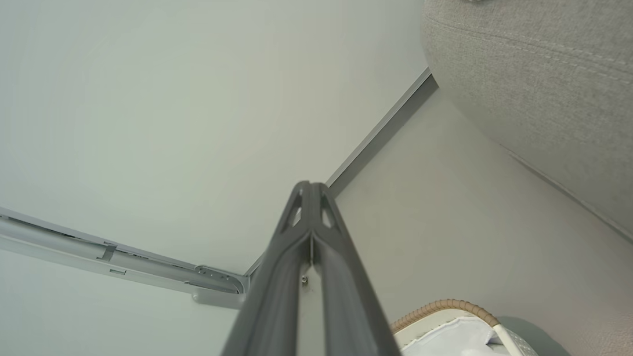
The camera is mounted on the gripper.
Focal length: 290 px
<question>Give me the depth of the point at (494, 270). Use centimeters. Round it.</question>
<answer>The camera is 47 cm from the point at (494, 270).</answer>
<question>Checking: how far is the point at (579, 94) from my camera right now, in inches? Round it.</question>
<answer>It's about 7 in away.</answer>
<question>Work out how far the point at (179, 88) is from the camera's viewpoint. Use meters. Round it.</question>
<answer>I'd say 0.57 m.</answer>
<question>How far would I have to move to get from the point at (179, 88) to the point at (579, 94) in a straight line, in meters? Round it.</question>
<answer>Just about 0.61 m.</answer>
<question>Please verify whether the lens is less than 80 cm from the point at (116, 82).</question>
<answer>Yes.</answer>
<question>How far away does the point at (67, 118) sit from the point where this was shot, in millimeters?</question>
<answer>I'd estimate 544 mm.</answer>
